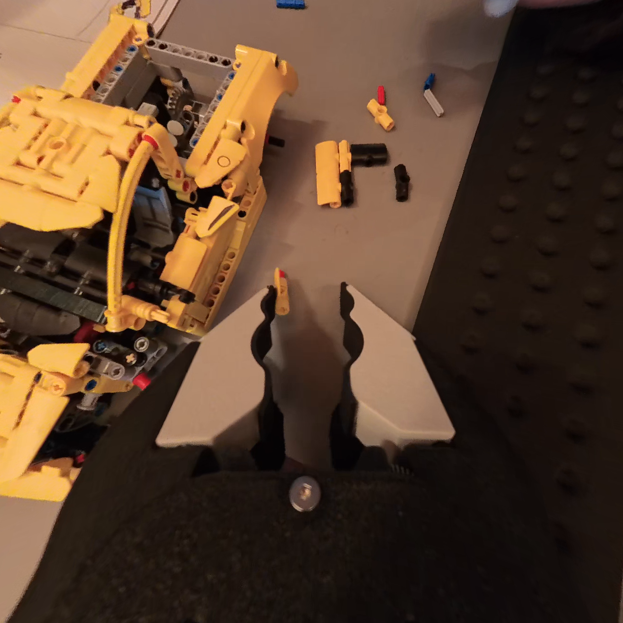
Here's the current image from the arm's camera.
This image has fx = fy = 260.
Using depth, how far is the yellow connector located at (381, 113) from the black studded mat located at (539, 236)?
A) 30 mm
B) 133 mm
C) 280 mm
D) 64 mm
B
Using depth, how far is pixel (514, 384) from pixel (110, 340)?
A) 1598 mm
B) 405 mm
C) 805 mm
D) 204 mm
D
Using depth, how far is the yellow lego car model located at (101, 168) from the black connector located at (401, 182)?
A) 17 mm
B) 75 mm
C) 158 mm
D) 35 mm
C
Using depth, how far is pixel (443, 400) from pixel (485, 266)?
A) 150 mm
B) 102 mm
B
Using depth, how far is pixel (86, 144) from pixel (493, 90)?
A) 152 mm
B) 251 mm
B
